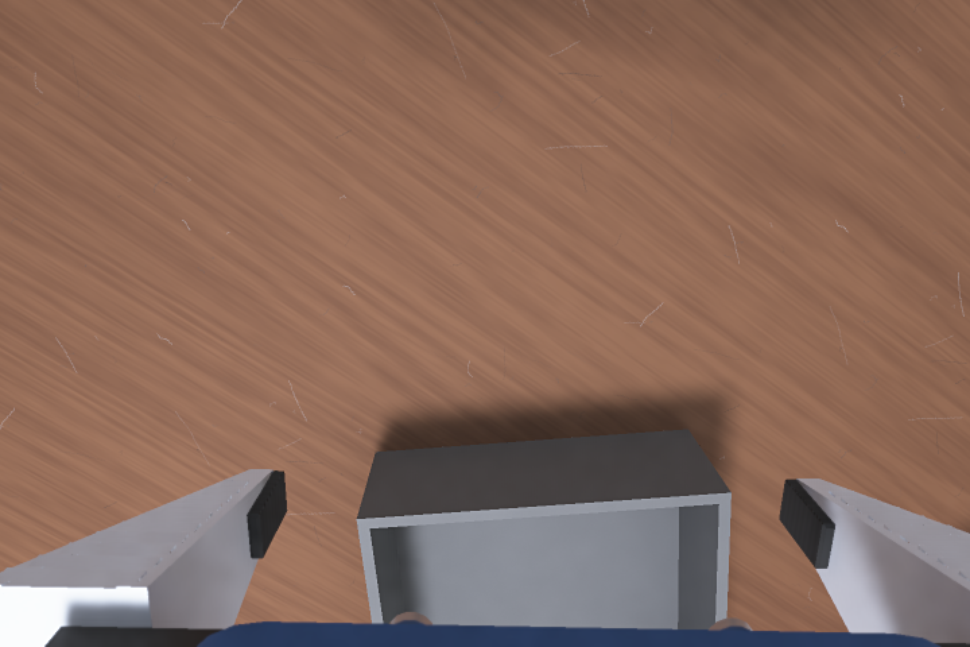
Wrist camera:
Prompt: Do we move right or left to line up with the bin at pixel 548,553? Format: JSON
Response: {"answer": "right"}

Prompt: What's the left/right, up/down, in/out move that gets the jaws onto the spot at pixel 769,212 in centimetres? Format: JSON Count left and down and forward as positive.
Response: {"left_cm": -11.6, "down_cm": -2.8, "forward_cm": 19.1}

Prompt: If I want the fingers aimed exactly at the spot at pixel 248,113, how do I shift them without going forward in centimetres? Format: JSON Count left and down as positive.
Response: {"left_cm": 10.8, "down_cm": -6.9}

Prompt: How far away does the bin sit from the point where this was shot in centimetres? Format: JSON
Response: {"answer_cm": 34.7}

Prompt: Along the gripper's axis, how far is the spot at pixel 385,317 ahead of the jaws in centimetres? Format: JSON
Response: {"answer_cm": 18.8}

